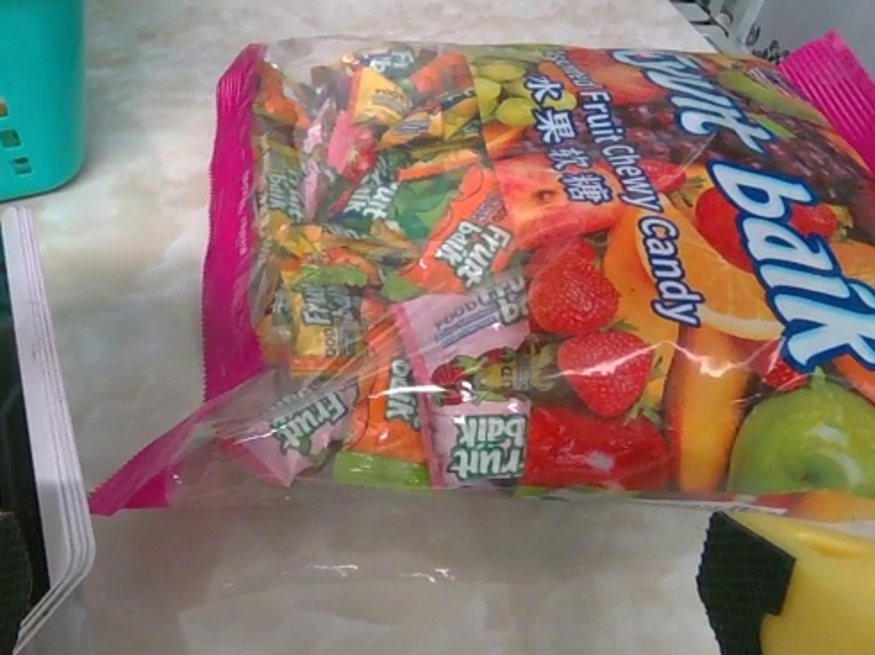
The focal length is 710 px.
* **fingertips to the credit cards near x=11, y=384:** 7.5 centimeters
